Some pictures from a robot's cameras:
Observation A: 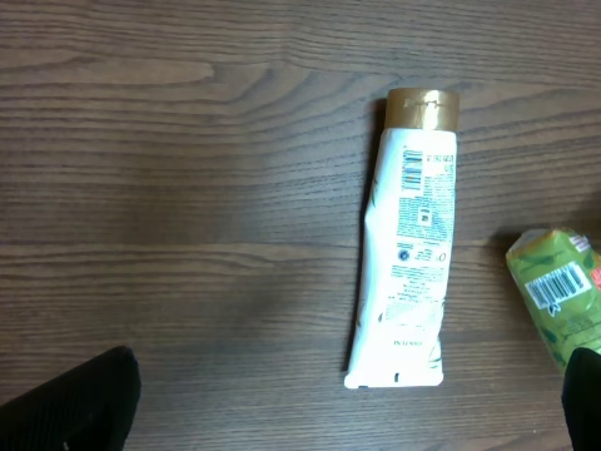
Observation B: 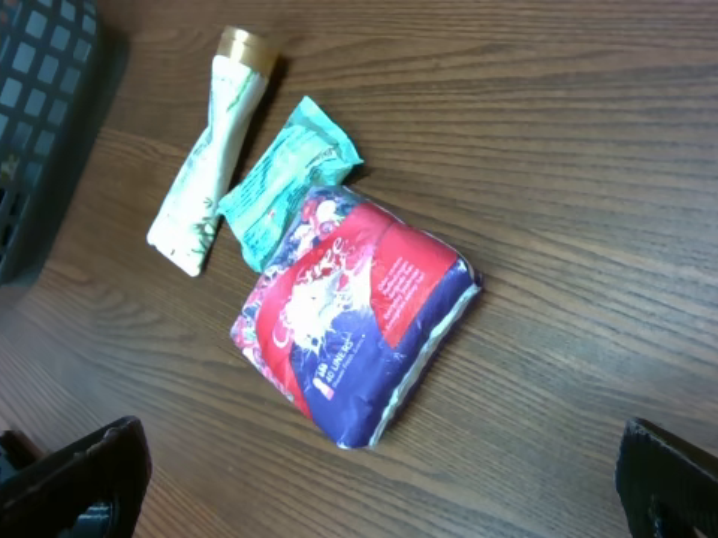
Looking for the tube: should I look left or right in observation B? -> left
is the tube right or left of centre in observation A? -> right
